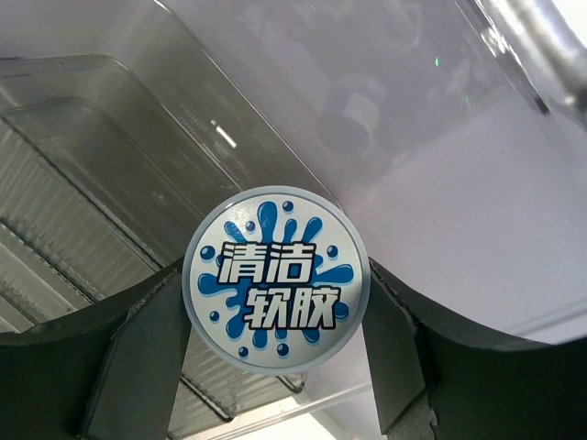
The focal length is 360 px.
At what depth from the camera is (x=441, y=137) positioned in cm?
25.6

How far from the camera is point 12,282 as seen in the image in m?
0.177

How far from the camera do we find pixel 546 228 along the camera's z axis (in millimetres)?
256

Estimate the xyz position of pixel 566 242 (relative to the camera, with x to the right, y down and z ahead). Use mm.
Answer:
(196, 12, 256)

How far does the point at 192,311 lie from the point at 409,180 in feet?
0.702

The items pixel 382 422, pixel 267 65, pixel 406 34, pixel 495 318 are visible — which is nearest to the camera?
pixel 382 422

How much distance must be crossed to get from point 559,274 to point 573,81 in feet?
0.465

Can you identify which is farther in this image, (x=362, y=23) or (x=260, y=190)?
(x=362, y=23)

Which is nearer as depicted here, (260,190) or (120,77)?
(260,190)

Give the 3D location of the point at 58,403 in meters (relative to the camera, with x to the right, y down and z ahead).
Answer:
(-0.041, 0.031, 0.062)

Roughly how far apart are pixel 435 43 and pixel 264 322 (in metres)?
0.209

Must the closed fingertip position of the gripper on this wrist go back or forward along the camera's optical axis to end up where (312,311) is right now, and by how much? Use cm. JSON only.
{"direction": "back", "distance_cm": 3.3}

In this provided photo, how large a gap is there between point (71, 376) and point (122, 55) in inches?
11.54

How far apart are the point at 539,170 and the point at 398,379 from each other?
21.4cm

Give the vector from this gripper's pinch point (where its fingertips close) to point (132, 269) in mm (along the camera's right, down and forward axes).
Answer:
(-67, 3, 14)

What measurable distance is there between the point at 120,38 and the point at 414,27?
0.220 m

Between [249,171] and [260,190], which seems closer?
[260,190]

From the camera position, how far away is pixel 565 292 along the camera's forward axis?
27.6 centimetres

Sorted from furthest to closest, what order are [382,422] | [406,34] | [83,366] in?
[406,34] → [382,422] → [83,366]

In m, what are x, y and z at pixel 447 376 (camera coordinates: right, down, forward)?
(0.028, 0.028, 0.065)

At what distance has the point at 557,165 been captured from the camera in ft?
0.767

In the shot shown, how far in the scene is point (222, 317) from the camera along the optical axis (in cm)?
11.7

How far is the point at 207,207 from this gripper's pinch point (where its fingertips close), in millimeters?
194

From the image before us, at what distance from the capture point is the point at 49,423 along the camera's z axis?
0.063 meters

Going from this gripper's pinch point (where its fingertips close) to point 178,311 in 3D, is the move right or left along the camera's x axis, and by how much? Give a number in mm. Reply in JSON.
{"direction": "left", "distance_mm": 33}

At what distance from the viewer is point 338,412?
41.3 centimetres

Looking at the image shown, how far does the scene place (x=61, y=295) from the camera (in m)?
0.175
